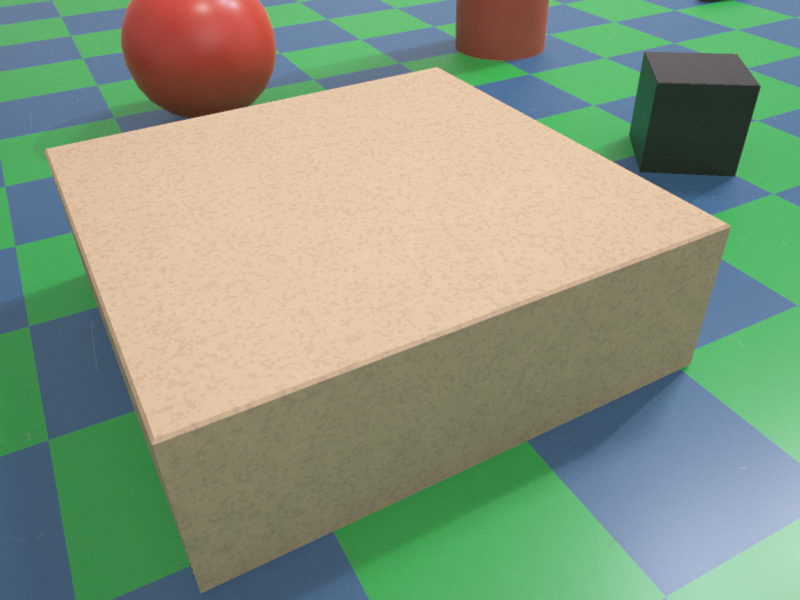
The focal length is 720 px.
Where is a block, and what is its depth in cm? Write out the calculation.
Pixel: (692, 113)
Edge pixels: (692, 174), (697, 53)
Span in the image = √((697 - 692)² + (174 - 53)²) = 121 px
Physical span ≈ 5.6 cm
Depth = focal length · physical span / span in the image = 720 · 5.6 / 121 = 33.3 cm
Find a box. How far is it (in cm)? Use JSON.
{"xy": [369, 297], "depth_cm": 16.9}
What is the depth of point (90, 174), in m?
0.224
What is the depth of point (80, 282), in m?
0.267
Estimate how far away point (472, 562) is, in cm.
16.9
